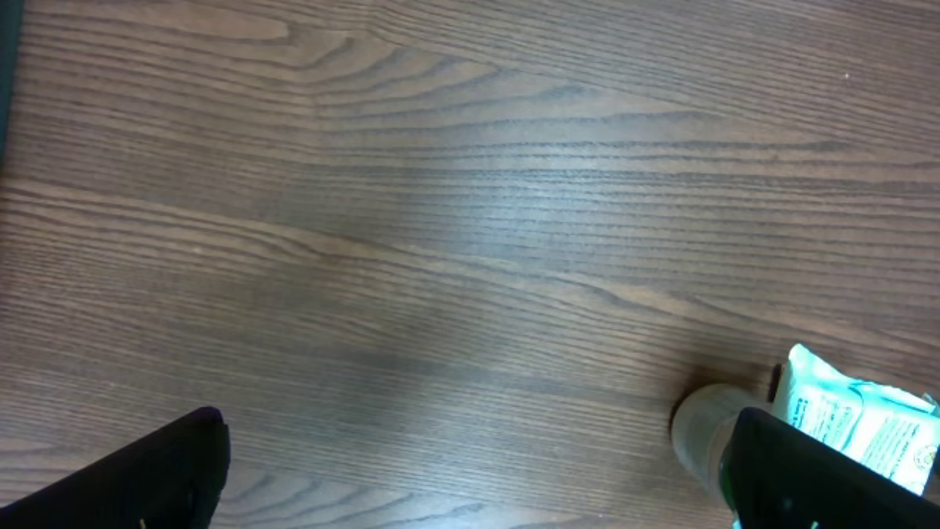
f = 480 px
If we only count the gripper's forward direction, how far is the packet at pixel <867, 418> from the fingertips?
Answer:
165 mm.
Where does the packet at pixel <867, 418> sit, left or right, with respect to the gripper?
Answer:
Right.
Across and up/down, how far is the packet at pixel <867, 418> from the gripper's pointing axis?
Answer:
Right 261 mm and down 155 mm.
